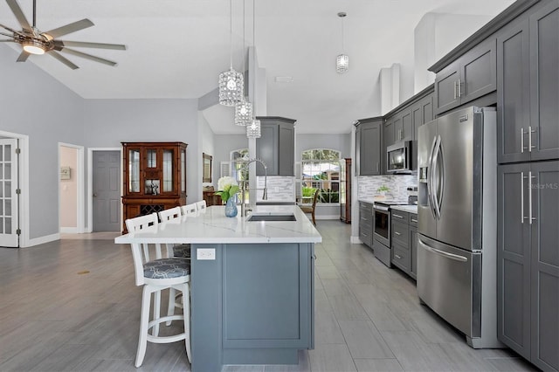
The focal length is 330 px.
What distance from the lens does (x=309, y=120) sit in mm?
9414

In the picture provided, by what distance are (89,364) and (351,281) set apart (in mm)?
2752

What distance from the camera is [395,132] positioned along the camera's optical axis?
5.47 meters

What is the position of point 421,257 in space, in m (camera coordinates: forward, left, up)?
(3.07, -1.32, -0.66)

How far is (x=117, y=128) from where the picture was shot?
770 cm

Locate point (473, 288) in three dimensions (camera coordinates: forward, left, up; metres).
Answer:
(2.33, -1.38, -0.73)

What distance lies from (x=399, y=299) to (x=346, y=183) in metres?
6.57

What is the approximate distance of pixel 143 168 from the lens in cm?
729

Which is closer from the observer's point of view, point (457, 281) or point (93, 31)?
point (457, 281)

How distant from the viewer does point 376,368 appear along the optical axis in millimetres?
2057

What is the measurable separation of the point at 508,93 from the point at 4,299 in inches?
188

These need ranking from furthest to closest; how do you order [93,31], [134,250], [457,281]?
1. [93,31]
2. [457,281]
3. [134,250]

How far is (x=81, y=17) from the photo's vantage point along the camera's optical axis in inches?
202

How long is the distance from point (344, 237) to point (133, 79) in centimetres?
560

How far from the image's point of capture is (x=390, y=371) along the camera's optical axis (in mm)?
2025

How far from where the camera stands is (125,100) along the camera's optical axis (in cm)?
770

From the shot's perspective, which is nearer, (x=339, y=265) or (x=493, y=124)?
(x=493, y=124)

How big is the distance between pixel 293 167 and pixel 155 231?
4.43 metres

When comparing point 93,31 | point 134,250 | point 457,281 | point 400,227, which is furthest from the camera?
point 93,31

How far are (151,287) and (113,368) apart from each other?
1.82ft

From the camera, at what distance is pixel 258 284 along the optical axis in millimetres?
2080

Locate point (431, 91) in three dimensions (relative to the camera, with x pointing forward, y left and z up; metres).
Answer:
(4.07, -1.88, 1.17)

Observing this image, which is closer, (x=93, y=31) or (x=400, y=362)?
(x=400, y=362)
